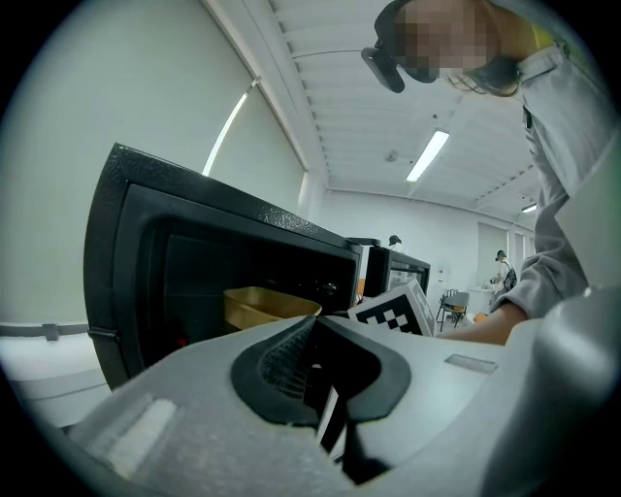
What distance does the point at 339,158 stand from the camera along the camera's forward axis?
8.273 ft

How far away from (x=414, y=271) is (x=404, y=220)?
10.228 ft

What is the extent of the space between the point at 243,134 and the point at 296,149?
1.123m

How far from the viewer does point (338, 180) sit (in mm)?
3314

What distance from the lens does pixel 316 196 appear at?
2815mm

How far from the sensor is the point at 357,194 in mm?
3278

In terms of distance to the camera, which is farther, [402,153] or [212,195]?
[402,153]

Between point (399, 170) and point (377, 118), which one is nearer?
point (377, 118)

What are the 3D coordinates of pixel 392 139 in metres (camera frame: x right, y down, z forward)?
(1.209, -1.613, 1.739)

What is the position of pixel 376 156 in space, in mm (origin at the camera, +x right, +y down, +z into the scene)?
(1146, -1584, 2214)

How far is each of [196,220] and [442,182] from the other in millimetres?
3732

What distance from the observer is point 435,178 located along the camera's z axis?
2.229 meters

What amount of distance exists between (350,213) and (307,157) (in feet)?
5.179

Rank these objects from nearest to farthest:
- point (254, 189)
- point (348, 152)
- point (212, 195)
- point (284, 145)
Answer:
point (212, 195)
point (254, 189)
point (284, 145)
point (348, 152)

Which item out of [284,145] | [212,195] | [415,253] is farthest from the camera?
[415,253]

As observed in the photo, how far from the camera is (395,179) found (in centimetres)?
269.8

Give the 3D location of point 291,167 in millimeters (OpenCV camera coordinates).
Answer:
(-306, -1207, 2055)

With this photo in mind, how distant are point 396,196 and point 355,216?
1090 mm

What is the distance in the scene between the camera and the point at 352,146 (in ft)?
6.937

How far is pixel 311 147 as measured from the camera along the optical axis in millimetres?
2011

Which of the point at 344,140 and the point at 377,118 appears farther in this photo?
the point at 344,140

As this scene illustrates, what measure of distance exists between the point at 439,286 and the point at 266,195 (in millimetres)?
3765

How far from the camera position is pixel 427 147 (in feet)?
4.265
